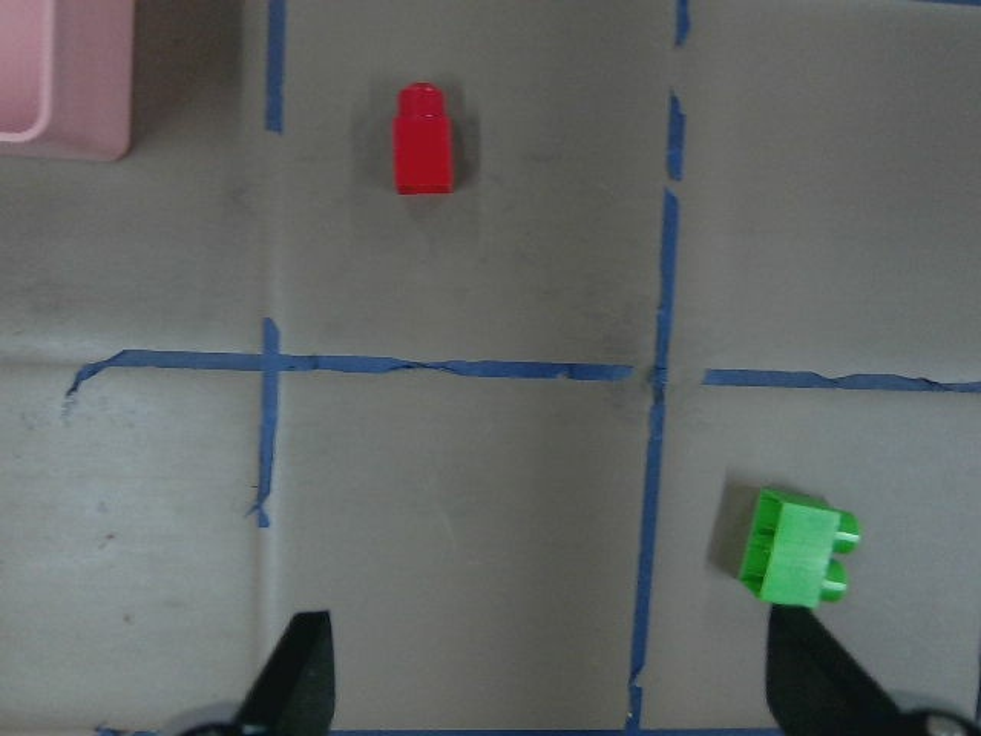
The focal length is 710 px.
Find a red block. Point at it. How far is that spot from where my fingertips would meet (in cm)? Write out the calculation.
Where the fingertips would meet: at (546, 624), depth ≈ 16.0 cm
Red block: at (420, 129), depth ≈ 38.9 cm
Ahead = object depth − fingertip depth = 38.9 − 16.0 = 22.9 cm
Right of the fingertips ≈ -5.2 cm
Down from the fingertips ≈ -18.8 cm
Straight-line distance = √(ahead² + right² + down²) = √(22.9² + (-5.2)² + (-18.8)²) = 30.1 cm
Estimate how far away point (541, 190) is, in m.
0.428
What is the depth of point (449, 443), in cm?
44.1
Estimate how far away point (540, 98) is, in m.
0.423
